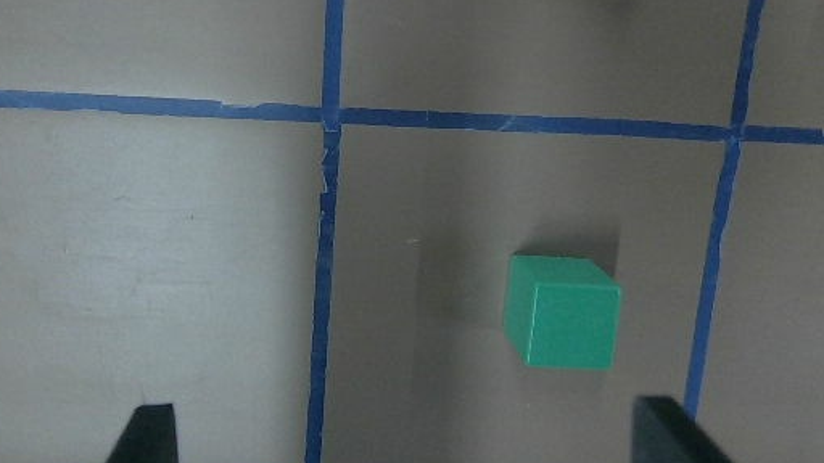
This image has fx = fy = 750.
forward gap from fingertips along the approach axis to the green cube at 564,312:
0.244m
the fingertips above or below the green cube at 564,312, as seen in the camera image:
below
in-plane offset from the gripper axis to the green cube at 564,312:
0.108m right, 0.060m down
